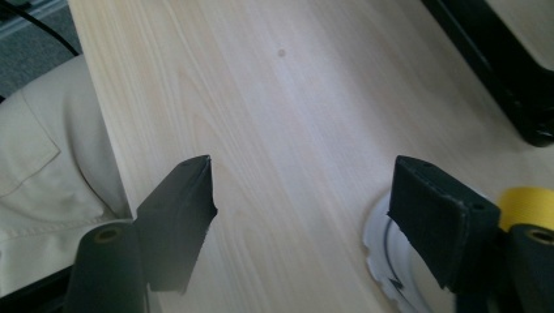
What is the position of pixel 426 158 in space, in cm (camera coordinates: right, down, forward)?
(10.1, 0.2, 19.1)

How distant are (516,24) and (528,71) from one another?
0.157 feet

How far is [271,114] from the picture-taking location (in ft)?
0.692

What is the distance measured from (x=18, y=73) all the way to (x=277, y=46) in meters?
1.215

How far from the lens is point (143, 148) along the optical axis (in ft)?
0.708

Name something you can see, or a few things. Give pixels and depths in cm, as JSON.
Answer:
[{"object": "beige trouser leg", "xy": [46, 189], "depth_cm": 30.7}]

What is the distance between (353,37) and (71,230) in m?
0.337

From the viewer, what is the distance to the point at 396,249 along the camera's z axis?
0.590ft

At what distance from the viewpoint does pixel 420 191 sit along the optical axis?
0.083m

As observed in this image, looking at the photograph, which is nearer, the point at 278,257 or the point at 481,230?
the point at 481,230

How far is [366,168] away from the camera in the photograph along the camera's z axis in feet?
0.637

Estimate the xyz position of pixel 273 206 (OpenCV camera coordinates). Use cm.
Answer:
(-0.2, 3.5, 19.6)

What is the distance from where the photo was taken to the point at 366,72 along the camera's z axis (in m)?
0.210

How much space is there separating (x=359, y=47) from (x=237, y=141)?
0.384 ft

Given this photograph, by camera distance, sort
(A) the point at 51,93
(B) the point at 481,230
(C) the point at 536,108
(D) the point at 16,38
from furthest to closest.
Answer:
(D) the point at 16,38 > (A) the point at 51,93 > (C) the point at 536,108 > (B) the point at 481,230

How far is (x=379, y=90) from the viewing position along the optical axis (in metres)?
0.206

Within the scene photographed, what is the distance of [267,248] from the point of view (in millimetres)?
190

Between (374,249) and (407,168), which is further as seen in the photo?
(374,249)
